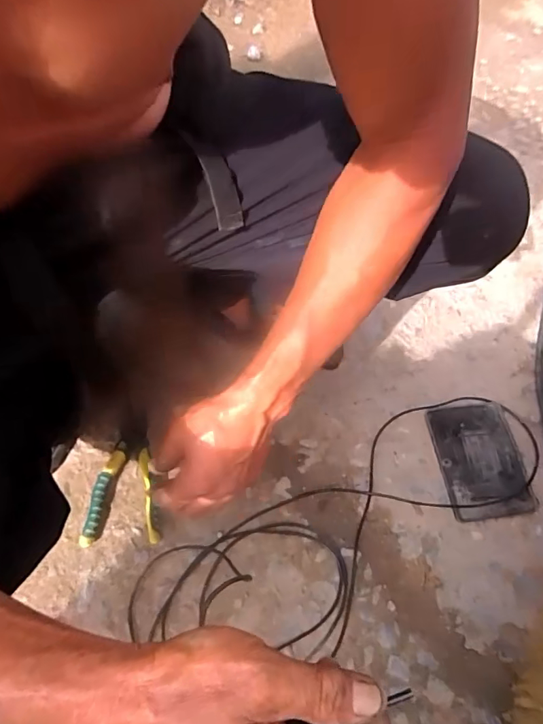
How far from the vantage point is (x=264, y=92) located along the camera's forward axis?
19.21 inches

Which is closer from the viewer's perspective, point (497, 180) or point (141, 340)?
point (497, 180)

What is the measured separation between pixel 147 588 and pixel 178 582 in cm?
3.8

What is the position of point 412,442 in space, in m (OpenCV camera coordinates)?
(0.207, 0.120, 0.655)

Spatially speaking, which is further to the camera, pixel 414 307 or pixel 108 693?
pixel 414 307

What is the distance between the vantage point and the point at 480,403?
0.689 meters

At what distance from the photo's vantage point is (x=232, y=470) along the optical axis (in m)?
0.398

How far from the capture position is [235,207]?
42.1cm

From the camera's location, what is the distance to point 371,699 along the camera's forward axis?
0.199 m

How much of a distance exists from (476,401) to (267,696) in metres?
0.599

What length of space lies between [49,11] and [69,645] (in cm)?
28.0

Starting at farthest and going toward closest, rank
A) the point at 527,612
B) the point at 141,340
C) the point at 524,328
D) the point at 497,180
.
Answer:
the point at 524,328, the point at 141,340, the point at 527,612, the point at 497,180

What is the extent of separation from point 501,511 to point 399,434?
0.564 ft

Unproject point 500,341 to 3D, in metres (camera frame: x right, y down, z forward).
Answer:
(0.387, -0.032, 0.769)

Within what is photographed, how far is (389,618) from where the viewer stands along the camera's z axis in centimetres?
53.4

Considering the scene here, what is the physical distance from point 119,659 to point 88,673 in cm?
1.3

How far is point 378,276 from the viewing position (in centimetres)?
36.7

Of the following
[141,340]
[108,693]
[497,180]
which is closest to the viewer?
[108,693]

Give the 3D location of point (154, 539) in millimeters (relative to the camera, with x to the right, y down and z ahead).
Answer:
(-147, 225, 564)

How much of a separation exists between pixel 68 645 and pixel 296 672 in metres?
0.107

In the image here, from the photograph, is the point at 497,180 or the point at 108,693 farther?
the point at 497,180

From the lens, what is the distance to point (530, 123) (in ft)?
3.616

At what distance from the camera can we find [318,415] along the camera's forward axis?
0.677 m
